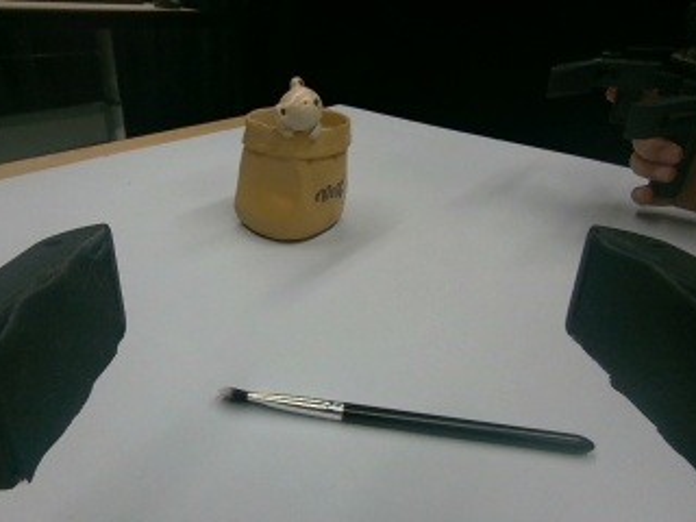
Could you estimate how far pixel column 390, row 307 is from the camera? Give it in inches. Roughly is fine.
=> 11 inches
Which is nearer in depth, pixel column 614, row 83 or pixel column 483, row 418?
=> Pixel column 483, row 418
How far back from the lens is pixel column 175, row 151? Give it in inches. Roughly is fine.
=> 19 inches
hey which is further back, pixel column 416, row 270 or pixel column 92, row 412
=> Pixel column 416, row 270
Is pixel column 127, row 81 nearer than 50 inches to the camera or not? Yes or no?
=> No
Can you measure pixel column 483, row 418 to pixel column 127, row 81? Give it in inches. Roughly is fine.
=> 95 inches
